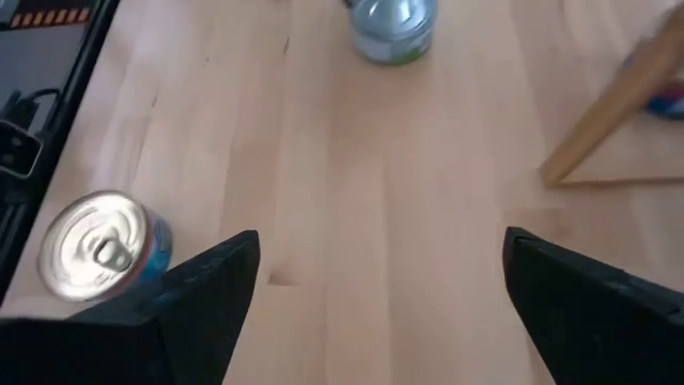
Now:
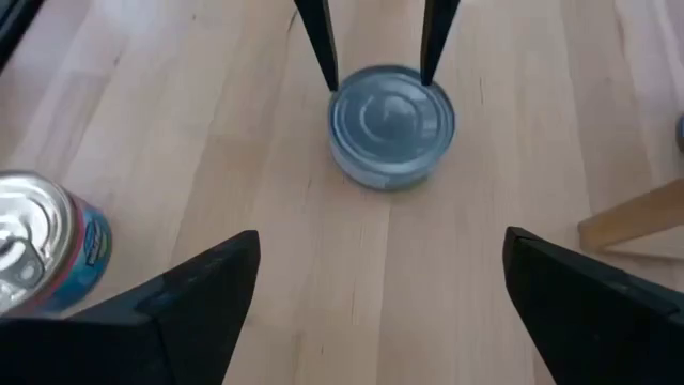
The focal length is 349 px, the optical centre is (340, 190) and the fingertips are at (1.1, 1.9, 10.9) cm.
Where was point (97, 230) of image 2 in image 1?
[161, 228]
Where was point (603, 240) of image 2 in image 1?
[557, 170]
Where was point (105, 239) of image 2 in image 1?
[167, 233]
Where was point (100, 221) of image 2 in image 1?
[162, 222]
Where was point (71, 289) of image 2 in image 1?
[150, 272]
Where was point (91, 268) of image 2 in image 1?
[162, 254]
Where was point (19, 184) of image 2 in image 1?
[106, 200]
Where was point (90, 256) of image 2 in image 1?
[160, 245]
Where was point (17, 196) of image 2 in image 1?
[106, 210]
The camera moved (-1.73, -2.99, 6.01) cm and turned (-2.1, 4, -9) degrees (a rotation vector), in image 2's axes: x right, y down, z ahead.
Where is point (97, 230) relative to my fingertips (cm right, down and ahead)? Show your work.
Same point in image 1: (161, 228)
Lens distortion: small
With the camera's turn undone = (161, 228) rotated by (2.1, -4, 9) degrees = (127, 185)
Parallax in y = 185 - 230 = -45 px
Pixels from centre = 185 - 190 = -5 px
Depth = (focal length × move down - pixels from centre × move ahead) / parallax = (349 × (-2.99) - (-5) × 6.01) / (-45) = (-1043.51 - (-30.05)) / (-45) = -1013.46 / (-45) = 22.5 cm
Right of the camera ≈ -15.9 cm
Down from the camera ≈ 2.6 cm
Offset = (right, down, depth) - fingertips = (-15.9, 2.6, 22.5) - (1.1, 1.9, 10.9) = (-17.0, 0.7, 11.6) cm
Between the fingers? no
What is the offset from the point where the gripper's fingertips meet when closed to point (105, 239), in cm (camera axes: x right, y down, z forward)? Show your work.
Same point in image 1: (167, 233)
Lens distortion: small
With the camera's turn undone = (167, 233) rotated by (2.1, -4, 9) degrees = (132, 191)
Parallax in y = 191 - 239 = -48 px
Pixels from centre = 191 - 190 = 1 px
Depth = (focal length × move down - pixels from centre × move ahead) / parallax = (349 × (-2.99) - 1 × 6.01) / (-48) = (-1043.51 - 6.01) / (-48) = -1049.52 / (-48) = 21.9 cm
Right of the camera ≈ -15.0 cm
Down from the camera ≈ 3.1 cm
Offset = (right, down, depth) - fingertips = (-15.0, 3.1, 21.9) - (1.1, 1.9, 10.9) = (-16.1, 1.2, 11.0) cm
Between the fingers? no
